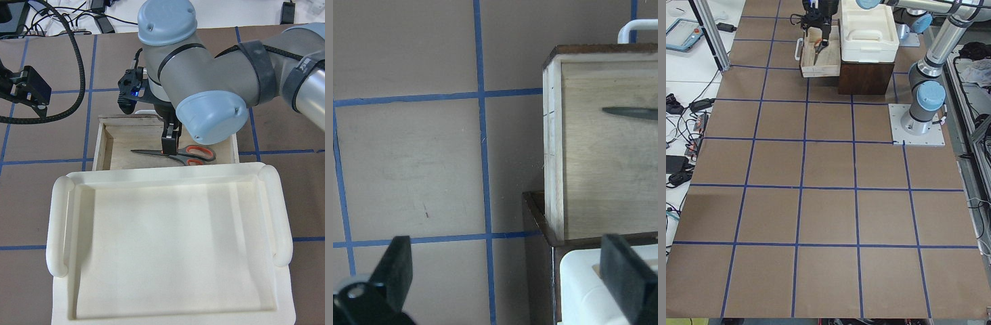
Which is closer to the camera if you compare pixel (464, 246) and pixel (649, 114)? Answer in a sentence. For pixel (464, 246) versus pixel (649, 114), closer to the camera is pixel (649, 114).
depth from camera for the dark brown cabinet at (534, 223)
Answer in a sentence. The camera depth at the dark brown cabinet at (534, 223) is 40.2 cm.
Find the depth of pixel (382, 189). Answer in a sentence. Pixel (382, 189) lies at roughly 51.6 cm from the camera.
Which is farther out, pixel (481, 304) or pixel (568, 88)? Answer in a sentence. Between pixel (481, 304) and pixel (568, 88), the one lying at greater depth is pixel (481, 304).
